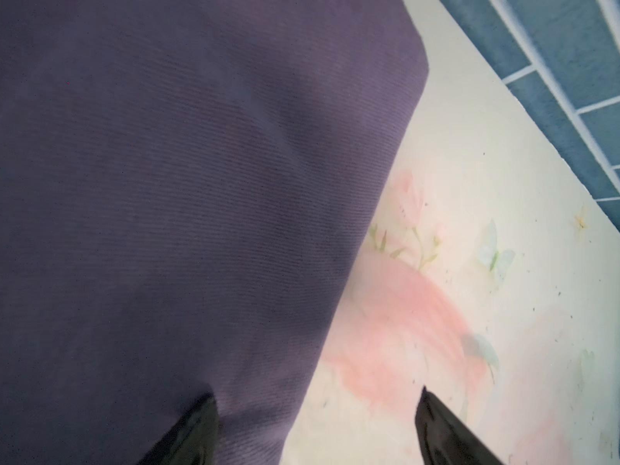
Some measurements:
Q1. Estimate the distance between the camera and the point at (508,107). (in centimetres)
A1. Roughly 19.7 centimetres.

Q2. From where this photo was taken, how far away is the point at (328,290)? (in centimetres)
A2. Roughly 11.7 centimetres.

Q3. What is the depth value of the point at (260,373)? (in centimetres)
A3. About 10.1 centimetres from the camera.

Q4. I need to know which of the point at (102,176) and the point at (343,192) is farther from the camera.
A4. Looks like the point at (343,192).

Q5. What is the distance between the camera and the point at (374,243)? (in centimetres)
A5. That's 13.3 centimetres.

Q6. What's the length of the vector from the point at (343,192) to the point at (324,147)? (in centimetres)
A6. Looks like 2.0 centimetres.

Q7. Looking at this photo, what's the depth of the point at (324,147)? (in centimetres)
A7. 11.1 centimetres.

